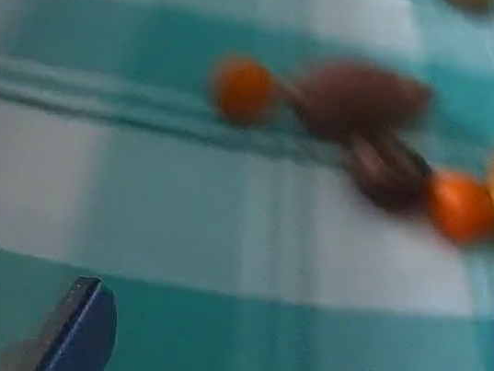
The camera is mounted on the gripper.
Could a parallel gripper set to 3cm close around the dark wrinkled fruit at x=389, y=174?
no
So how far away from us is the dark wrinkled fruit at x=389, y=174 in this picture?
Its depth is about 10.1in.
